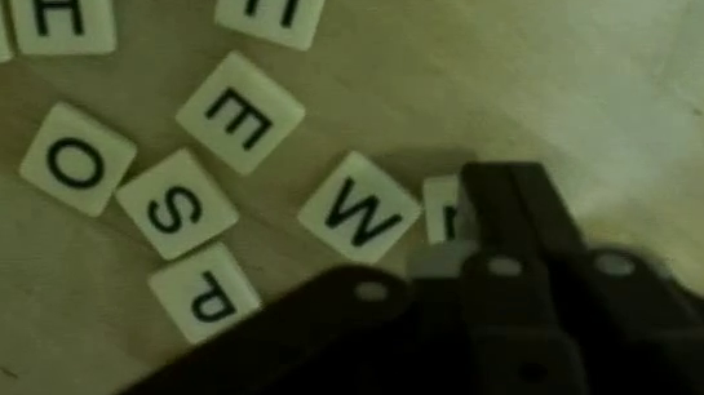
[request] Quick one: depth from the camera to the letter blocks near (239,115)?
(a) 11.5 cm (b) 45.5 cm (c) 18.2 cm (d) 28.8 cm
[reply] (c)
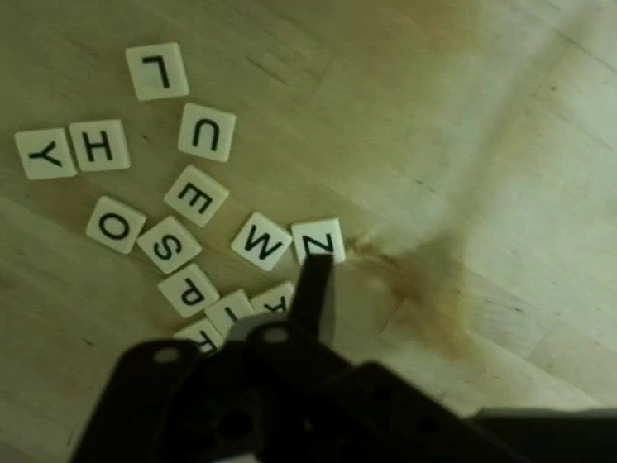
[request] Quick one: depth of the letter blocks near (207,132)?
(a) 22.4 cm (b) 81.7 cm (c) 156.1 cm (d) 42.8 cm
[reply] (a)
